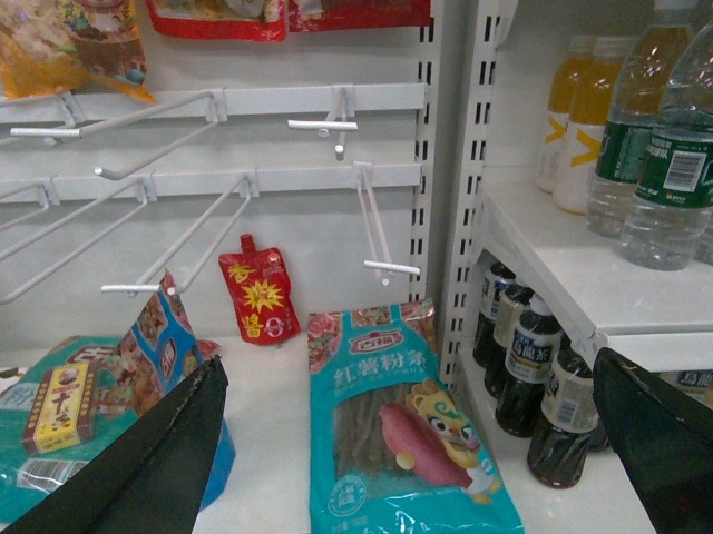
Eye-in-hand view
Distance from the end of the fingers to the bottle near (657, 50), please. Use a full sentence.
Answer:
The gap from the gripper tips to the bottle near (657, 50) is around 43.4 cm.
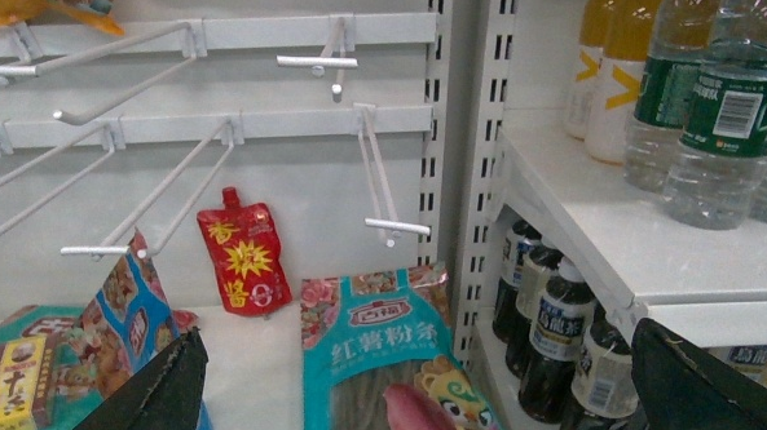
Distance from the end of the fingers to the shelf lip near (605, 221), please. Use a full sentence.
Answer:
The gap from the gripper tips to the shelf lip near (605, 221) is around 36.5 cm.
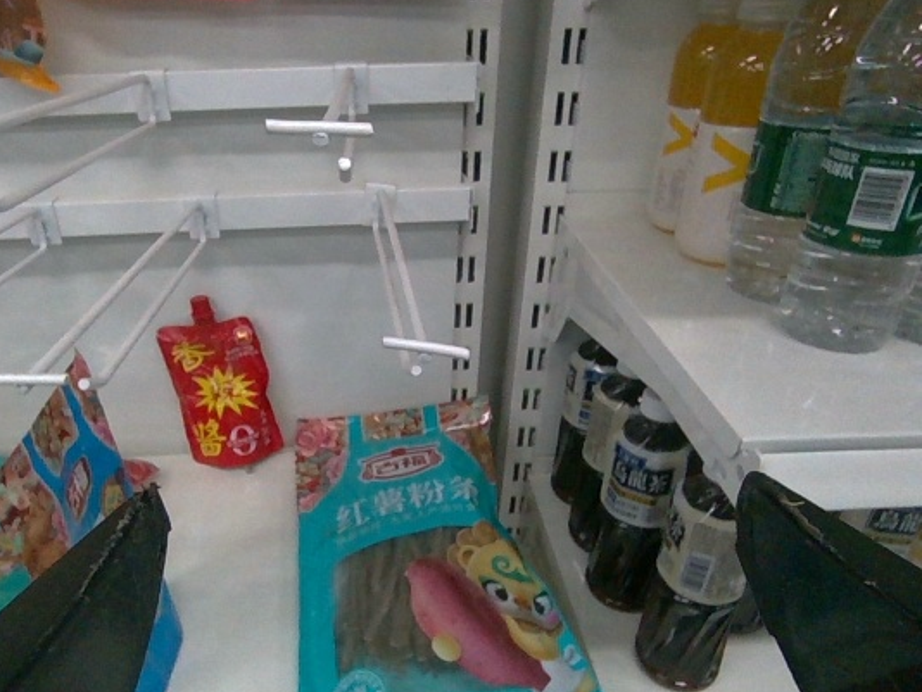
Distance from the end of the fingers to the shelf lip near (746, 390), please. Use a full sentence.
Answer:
The gap from the gripper tips to the shelf lip near (746, 390) is around 32.2 cm.
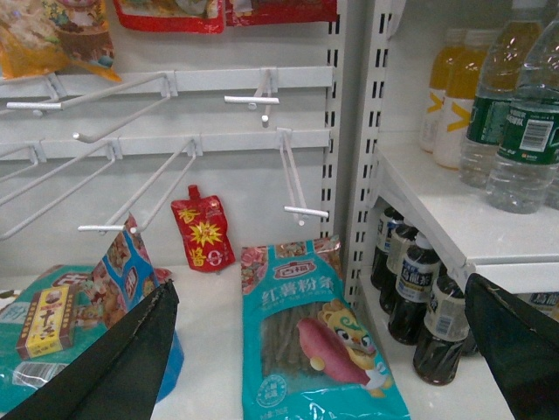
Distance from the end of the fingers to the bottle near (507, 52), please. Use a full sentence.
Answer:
The gap from the gripper tips to the bottle near (507, 52) is around 42.7 cm.
